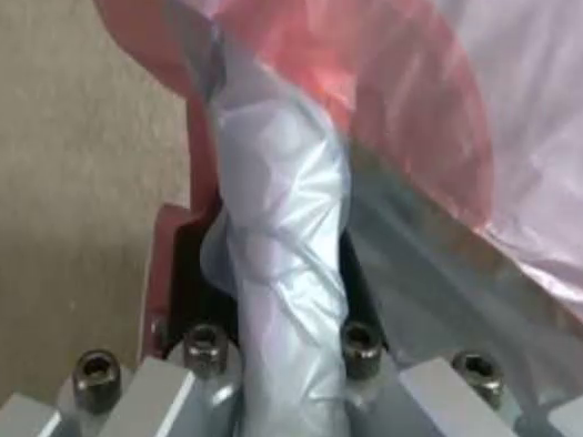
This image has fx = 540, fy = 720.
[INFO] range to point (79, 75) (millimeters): 418
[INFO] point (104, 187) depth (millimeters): 401
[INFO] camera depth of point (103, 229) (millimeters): 391
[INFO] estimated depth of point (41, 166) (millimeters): 385
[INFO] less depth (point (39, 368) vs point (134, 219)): point (39, 368)
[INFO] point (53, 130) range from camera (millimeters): 397
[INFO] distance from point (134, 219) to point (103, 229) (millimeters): 25
